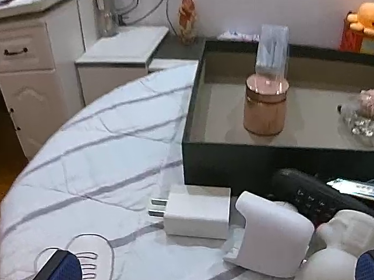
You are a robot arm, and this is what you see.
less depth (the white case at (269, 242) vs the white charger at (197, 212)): The white case.
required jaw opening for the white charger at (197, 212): 0.042 m.
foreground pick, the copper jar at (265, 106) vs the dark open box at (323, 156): The dark open box.
